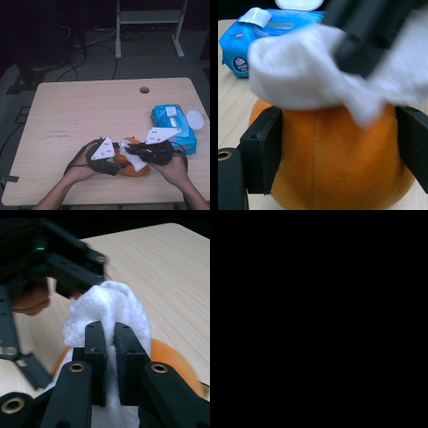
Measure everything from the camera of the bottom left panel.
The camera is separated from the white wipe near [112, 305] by 109 millimetres.
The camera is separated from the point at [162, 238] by 531 millimetres.
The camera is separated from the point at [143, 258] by 449 millimetres.
